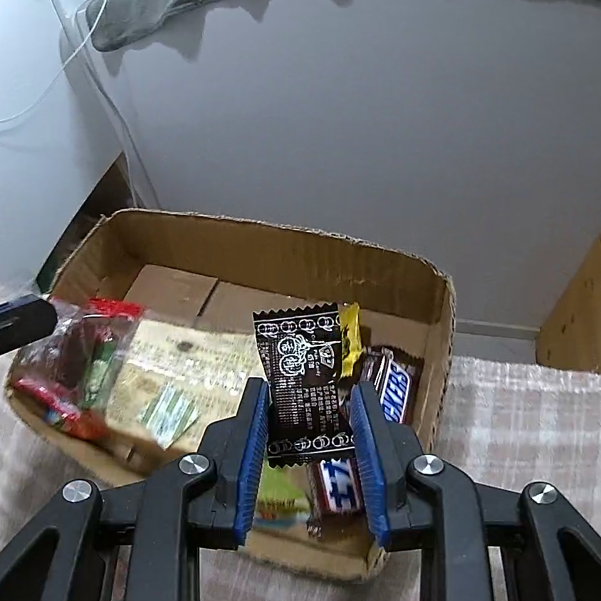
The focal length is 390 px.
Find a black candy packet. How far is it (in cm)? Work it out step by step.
Position in the image: (301, 339)
Endpoints: (295, 308), (311, 461)
Span in the image = sqrt((311 - 295)^2 + (461 - 308)^2) = 154 px
Actual span ≈ 5.1 cm
Depth = focal length * actual span / span in the image = 390 * 5.1 / 154 = 12.9 cm
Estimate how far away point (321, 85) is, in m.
0.52
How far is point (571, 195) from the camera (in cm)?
54.5
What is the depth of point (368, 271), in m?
0.23
